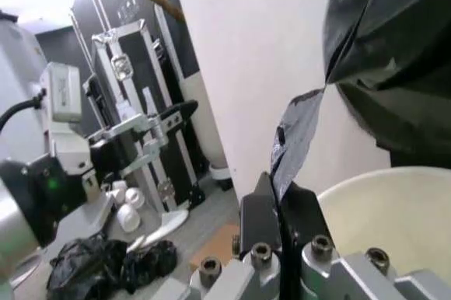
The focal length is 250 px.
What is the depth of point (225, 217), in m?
1.12
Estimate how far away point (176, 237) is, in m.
1.14
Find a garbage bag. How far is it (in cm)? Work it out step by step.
Location: (83, 278)
Edge pixels: (48, 280), (112, 290)
Size in pixels = √((112 - 48)² + (290 - 280)²) = 65 px
Real size ≈ 25.4 cm
Distance = focal length × real size / size in pixels = 250 × 25.4 / 65 = 97.7 cm
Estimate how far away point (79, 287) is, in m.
0.91
